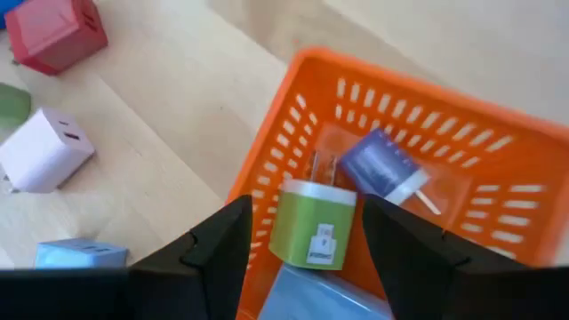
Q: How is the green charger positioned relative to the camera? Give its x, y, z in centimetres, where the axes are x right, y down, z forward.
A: (1.3, 2.9, 12.5)
